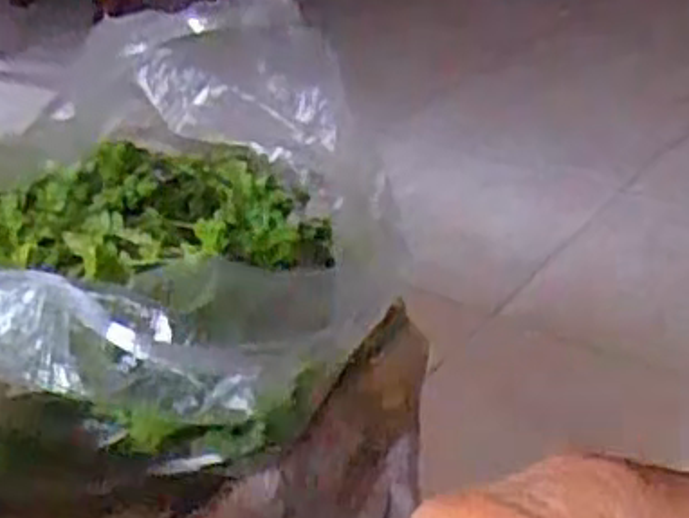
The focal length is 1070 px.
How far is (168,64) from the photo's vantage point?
59.4 cm

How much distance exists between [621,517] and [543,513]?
0.01 meters

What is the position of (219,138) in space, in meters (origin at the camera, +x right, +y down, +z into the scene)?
(-0.071, -0.068, 0.606)

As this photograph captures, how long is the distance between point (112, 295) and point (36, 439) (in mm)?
81

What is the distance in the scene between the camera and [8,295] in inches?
16.35

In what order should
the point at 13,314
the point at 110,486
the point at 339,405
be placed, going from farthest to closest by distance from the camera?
the point at 339,405
the point at 110,486
the point at 13,314

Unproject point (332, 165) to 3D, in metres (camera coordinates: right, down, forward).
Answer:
(-0.007, -0.050, 0.583)

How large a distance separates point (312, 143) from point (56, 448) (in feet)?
0.71

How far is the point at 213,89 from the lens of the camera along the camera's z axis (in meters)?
0.60

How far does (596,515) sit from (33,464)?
330 mm

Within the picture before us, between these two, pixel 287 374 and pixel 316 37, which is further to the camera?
pixel 316 37

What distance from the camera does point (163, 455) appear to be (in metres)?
0.47

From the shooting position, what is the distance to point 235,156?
60.6 cm

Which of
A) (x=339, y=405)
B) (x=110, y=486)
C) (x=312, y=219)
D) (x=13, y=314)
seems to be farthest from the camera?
(x=312, y=219)

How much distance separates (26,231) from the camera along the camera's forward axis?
0.56 meters

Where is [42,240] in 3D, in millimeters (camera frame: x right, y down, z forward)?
(-158, -9, 557)

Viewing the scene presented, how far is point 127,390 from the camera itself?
422 mm

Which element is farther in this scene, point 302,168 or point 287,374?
point 302,168

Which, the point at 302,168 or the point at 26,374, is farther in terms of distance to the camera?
the point at 302,168

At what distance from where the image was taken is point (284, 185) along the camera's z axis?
593mm

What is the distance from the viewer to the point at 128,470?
46.7cm

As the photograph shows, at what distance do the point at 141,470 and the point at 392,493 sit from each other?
7.30 inches

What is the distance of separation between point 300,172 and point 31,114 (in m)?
2.02
